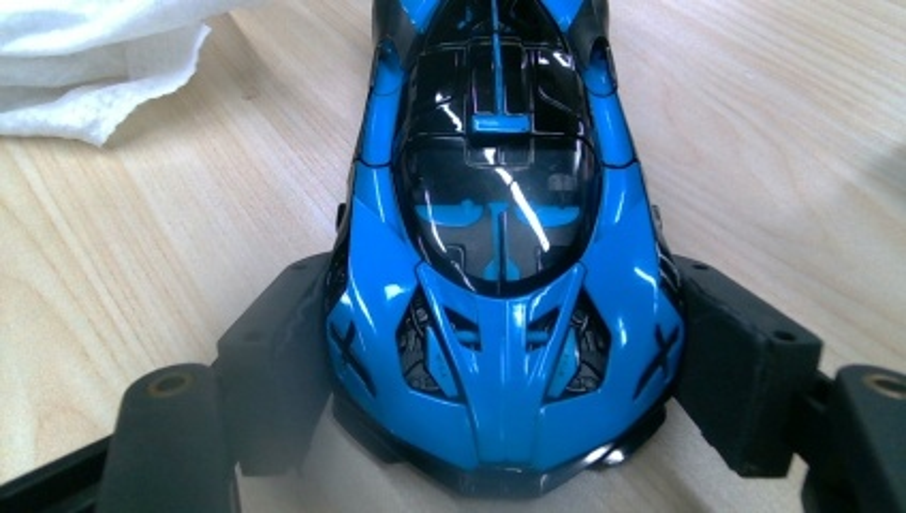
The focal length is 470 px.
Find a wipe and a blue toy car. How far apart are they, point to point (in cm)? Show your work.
Wipe: pixel (60, 48), depth ≈ 12.7 cm
Blue toy car: pixel (505, 325), depth ≈ 8.4 cm
Offset in the image plane ≈ 13.6 cm
Depth offset = 12.7 - 8.4 = 4.3 cm
Distance = sqrt(offset in the image plane^2 + depth offset^2) = sqrt(13.6^2 + 4.3^2) = 14.3 cm
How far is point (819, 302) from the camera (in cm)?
11.0
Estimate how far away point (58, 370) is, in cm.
10.3
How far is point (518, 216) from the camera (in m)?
0.079
